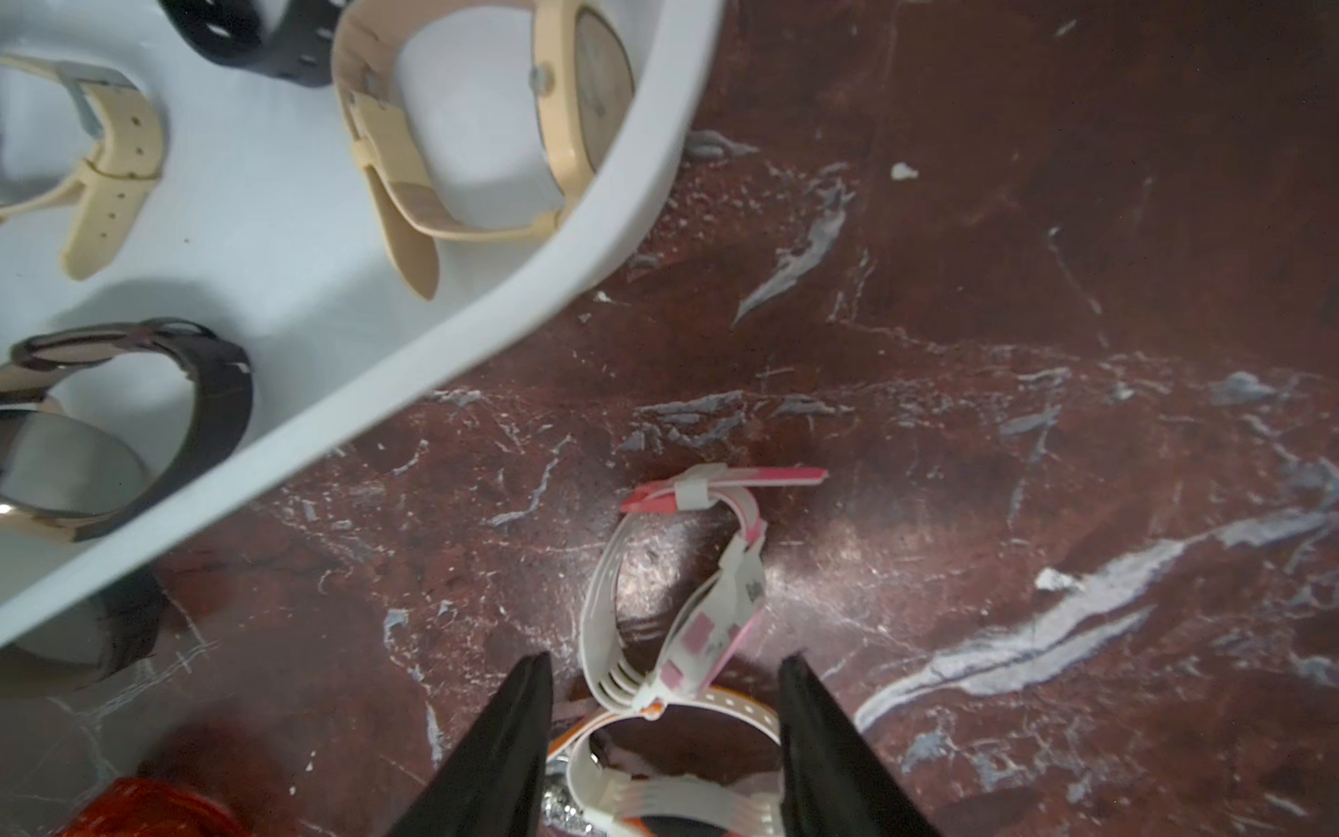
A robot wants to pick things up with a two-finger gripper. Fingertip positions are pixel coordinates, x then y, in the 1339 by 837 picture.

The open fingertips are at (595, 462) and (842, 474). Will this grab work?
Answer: No

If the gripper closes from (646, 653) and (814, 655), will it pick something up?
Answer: No

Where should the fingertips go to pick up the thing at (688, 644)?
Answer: [[589, 536], [806, 561]]

